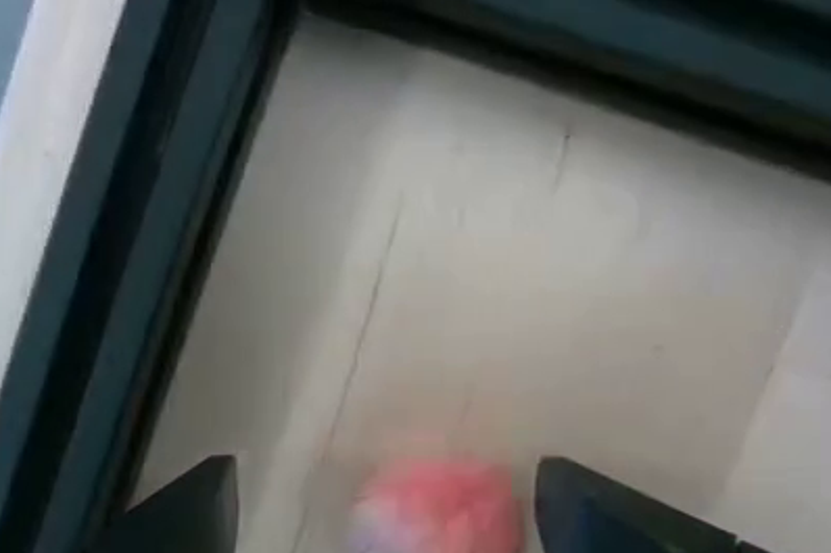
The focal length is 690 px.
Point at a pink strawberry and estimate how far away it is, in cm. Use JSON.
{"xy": [439, 537], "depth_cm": 11.4}
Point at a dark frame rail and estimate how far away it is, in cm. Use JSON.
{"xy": [126, 247], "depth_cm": 10.1}
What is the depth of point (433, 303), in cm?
11.9
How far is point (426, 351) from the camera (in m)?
0.119
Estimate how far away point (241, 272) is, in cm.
12.1
